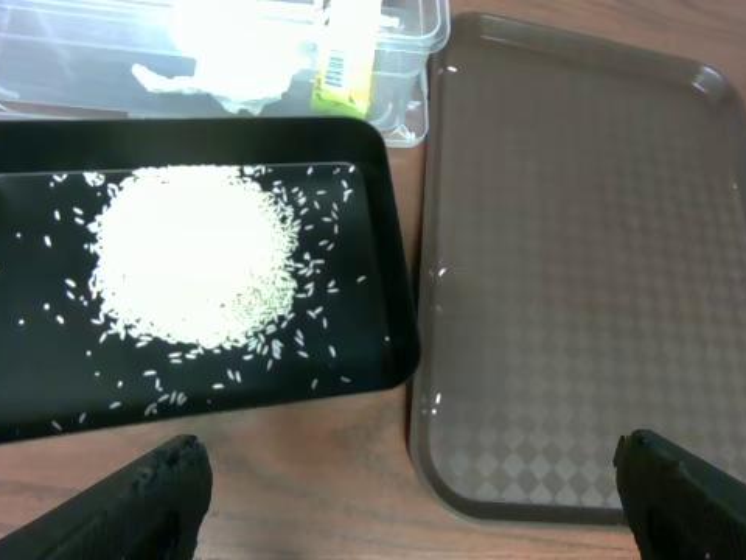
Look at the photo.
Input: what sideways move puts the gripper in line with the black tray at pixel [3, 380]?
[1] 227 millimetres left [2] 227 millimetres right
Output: [1]
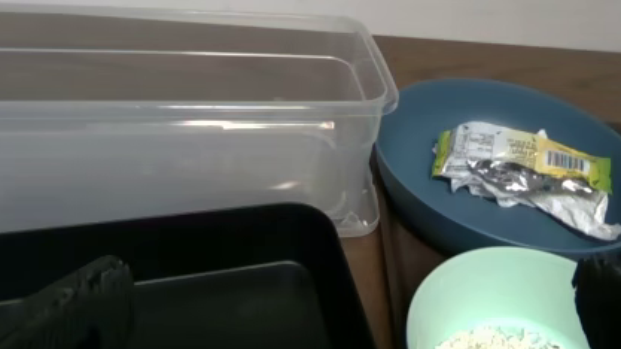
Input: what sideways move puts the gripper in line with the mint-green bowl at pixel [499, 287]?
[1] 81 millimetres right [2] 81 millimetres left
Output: [1]
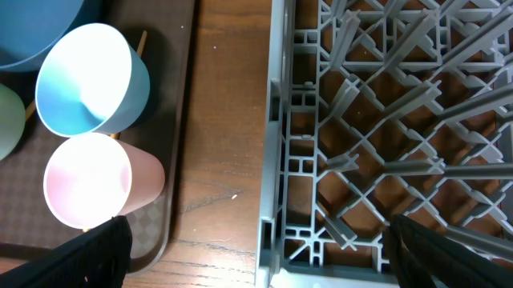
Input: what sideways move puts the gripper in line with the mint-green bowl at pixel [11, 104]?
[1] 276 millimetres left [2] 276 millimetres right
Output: [1]
